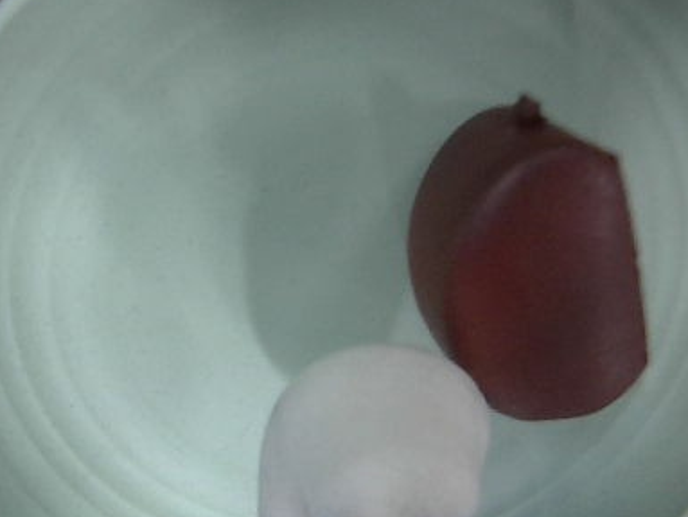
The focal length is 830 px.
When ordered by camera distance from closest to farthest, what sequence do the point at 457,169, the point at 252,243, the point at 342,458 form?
the point at 342,458 < the point at 457,169 < the point at 252,243

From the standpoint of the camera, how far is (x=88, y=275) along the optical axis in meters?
0.19

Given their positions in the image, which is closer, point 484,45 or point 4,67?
point 4,67

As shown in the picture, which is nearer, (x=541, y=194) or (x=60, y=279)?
(x=541, y=194)

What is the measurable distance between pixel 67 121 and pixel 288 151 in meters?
0.05

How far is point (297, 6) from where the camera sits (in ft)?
0.54

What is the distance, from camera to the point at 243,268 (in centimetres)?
19.2

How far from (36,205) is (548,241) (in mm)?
105

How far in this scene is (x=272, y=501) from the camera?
0.485ft

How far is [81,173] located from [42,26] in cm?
3.6

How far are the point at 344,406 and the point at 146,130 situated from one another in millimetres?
72

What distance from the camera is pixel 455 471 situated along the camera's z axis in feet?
0.48

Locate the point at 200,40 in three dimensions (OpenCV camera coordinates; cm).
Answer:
(-2.9, -4.4, 16.5)

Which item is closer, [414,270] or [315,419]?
[315,419]

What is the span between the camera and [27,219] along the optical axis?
17.5cm

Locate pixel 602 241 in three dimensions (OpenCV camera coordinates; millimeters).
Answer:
(48, -3, 159)

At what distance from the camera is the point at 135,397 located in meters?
0.20

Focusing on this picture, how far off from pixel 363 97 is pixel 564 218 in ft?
0.17

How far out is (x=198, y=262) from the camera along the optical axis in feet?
0.62

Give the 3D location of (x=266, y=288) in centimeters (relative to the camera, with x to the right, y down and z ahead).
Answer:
(-1.8, 0.7, 19.5)

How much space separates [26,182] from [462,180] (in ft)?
0.29

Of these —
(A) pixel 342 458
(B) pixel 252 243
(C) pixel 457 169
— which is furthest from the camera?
(B) pixel 252 243

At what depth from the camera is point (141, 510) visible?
0.702ft
